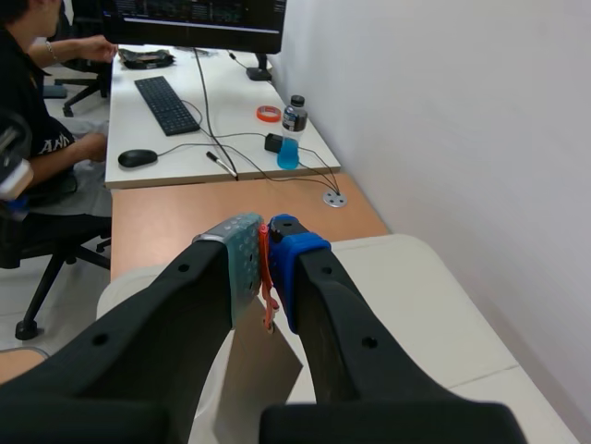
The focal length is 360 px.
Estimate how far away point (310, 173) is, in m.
1.135
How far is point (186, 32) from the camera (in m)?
1.229
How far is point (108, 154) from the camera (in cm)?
102.7
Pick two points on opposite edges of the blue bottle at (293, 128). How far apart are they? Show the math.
Physical size ≈ 22.3 cm
Edge pixels: (288, 168), (298, 96)
Size in pixels = √((298 − 288)² + (168 − 96)²) = 73 px
